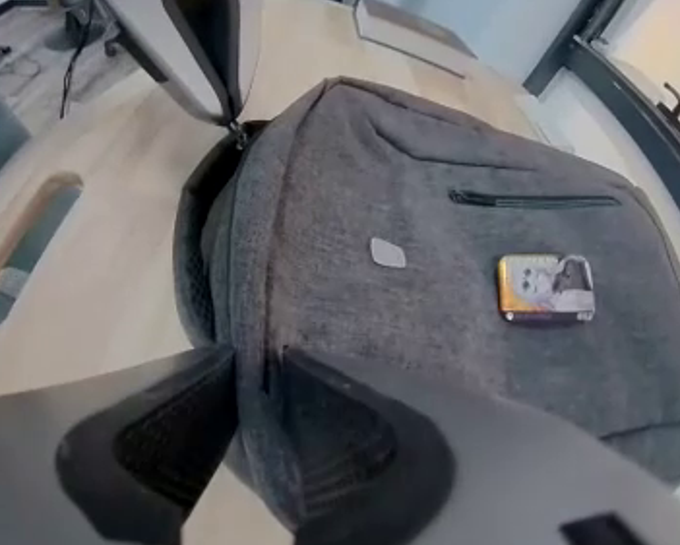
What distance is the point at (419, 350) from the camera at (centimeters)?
15.0 cm
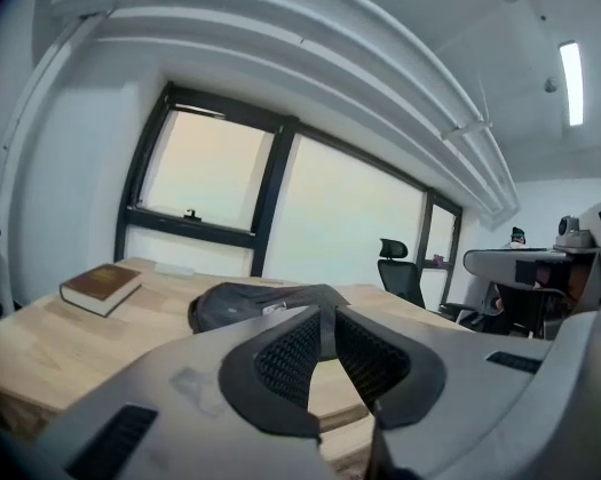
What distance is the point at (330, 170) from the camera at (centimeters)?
123.2 cm
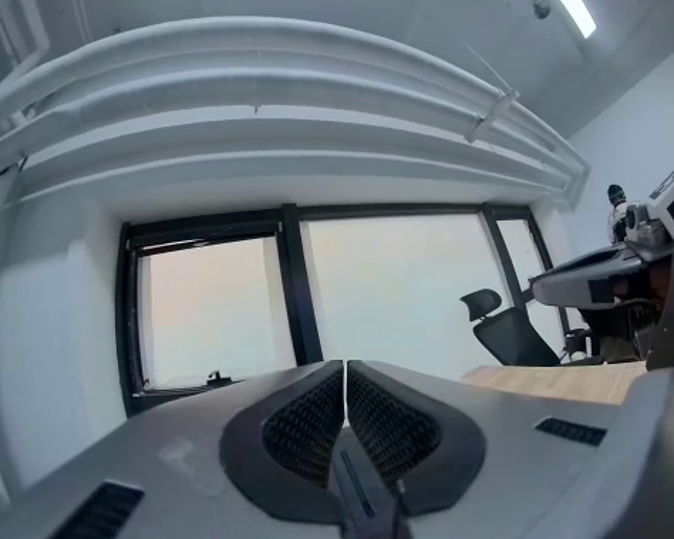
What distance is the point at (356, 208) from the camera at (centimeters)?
124.9 cm
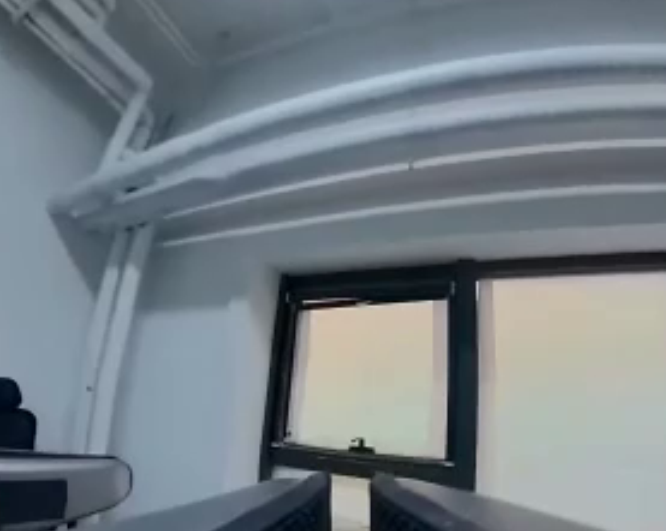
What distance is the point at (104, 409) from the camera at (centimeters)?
144.2 cm
